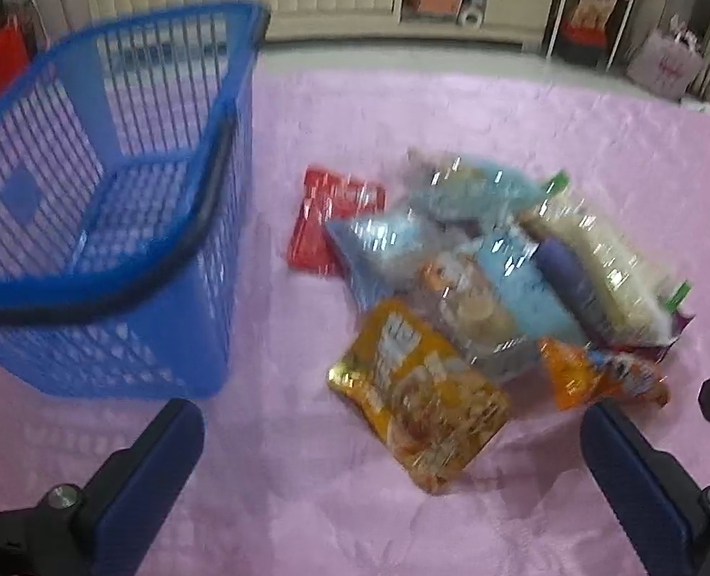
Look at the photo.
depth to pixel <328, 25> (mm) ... 1356
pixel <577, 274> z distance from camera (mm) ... 236
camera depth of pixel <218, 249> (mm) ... 203
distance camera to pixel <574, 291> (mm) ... 235
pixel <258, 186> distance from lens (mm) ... 324
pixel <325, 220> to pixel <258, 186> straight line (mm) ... 78
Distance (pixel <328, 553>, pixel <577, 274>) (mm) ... 201
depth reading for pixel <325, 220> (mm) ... 279
